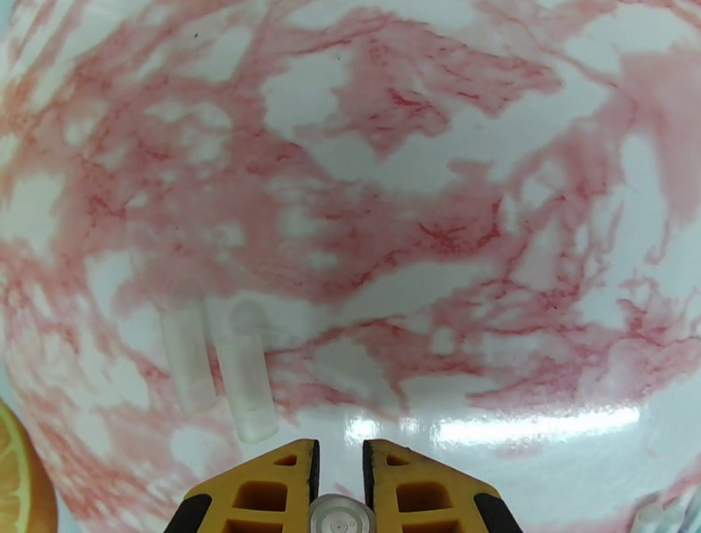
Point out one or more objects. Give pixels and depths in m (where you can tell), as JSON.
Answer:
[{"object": "desk", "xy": [456, 174], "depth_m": 0.094}, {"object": "clear pen cap", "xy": [341, 519]}]

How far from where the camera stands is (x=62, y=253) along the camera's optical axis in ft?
0.470

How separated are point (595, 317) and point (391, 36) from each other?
102 millimetres

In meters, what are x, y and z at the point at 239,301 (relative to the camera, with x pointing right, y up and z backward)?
(-0.034, -0.010, -0.118)

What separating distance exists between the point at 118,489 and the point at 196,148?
215 millimetres

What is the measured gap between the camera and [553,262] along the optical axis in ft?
0.299

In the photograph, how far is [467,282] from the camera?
0.099 meters

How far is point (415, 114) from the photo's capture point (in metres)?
0.094

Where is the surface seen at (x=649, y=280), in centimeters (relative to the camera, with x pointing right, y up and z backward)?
(9.4, -0.3, -8.3)

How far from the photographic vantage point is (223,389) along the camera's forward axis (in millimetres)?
127

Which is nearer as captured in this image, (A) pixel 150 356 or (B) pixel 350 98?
(B) pixel 350 98

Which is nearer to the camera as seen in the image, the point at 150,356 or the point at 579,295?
the point at 579,295

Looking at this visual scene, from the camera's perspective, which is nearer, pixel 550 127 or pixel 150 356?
pixel 550 127

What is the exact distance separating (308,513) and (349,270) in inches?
2.64

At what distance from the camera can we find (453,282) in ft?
0.327

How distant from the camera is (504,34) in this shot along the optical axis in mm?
82

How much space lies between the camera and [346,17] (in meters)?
0.093

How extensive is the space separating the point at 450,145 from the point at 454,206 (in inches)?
0.66
